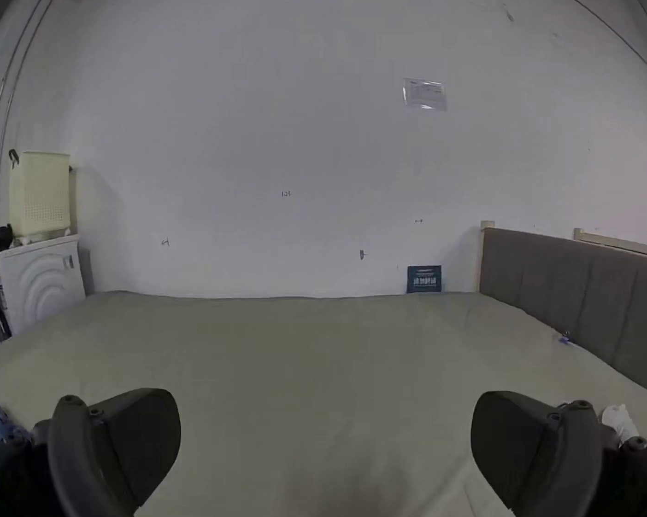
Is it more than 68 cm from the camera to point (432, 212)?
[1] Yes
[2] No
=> 1
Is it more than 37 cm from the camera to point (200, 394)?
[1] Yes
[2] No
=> 1
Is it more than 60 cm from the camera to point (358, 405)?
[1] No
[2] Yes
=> 1
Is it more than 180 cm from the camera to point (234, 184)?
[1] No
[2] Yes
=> 1
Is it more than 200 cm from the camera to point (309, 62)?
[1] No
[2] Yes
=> 1
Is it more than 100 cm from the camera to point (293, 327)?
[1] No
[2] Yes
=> 1
